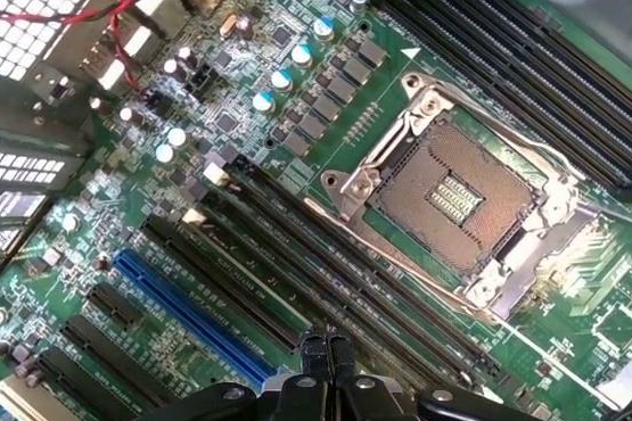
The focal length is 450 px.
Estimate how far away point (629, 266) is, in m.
0.19
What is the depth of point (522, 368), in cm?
19.7
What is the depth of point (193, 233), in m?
0.21
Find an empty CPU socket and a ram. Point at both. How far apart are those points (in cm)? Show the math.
Empty CPU socket: pixel (458, 196), depth ~ 19.6 cm
Ram: pixel (249, 272), depth ~ 20.4 cm
Gap across the image ~ 9.8 cm
Depth gap = 20.4 - 19.6 = 0.8 cm
Total distance = sqrt(gap across the image**2 + depth gap**2) = sqrt(9.8**2 + 0.8**2) = 9.8 cm
